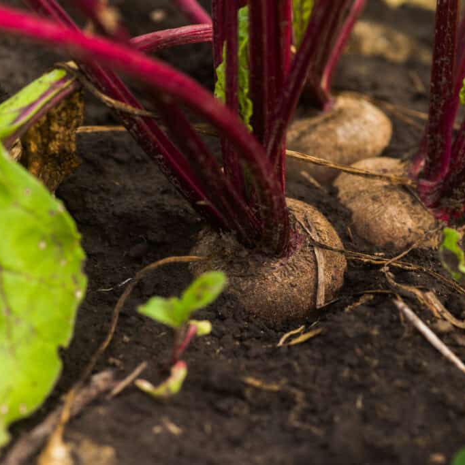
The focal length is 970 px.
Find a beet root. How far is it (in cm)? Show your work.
Pixel: (278, 274)
Edges: (193, 272), (345, 264)
Span in the image = sqrt((345 - 193)^2 + (272 - 264)^2) = 152 px
Real span ≈ 7.5 cm
Depth = focal length * real span / span in the image = 970 * 7.5 / 152 = 47.9 cm
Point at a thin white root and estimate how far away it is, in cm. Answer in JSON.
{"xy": [434, 340], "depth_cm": 41.2}
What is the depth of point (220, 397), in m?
0.399
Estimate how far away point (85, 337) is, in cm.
43.9
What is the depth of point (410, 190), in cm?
54.7
